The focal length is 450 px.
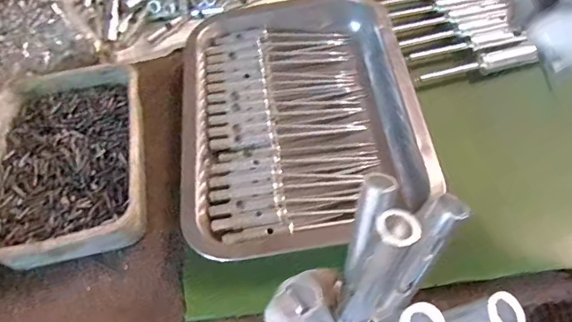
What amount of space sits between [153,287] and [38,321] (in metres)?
0.083

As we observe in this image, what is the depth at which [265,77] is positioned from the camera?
0.417 meters

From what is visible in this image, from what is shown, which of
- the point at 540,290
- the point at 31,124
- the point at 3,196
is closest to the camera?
the point at 540,290

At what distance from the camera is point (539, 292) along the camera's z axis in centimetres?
30.6

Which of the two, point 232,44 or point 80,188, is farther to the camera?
point 232,44

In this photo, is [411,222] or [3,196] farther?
[3,196]

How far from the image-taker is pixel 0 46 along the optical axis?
46.0 centimetres

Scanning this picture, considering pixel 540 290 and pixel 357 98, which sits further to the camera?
pixel 357 98

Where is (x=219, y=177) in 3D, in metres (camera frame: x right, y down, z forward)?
(-0.052, 0.013, 0.356)

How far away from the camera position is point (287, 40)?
0.447 metres

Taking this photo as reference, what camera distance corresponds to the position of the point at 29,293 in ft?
1.126

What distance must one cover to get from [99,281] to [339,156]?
21.1 cm

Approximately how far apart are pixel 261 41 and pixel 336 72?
79 mm

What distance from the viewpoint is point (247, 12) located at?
445 millimetres

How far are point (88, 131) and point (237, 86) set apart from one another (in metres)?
0.133

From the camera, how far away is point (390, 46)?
15.56 inches

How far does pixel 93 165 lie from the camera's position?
1.226ft

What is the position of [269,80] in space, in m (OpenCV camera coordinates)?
(-0.015, -0.073, 0.419)

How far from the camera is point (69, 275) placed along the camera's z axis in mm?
349

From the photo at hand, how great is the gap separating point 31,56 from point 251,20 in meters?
0.212

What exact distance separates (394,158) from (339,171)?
45 millimetres

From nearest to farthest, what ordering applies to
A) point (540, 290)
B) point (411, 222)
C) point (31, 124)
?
point (411, 222), point (540, 290), point (31, 124)

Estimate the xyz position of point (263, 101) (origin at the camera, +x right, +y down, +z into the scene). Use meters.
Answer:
(-0.020, -0.052, 0.399)
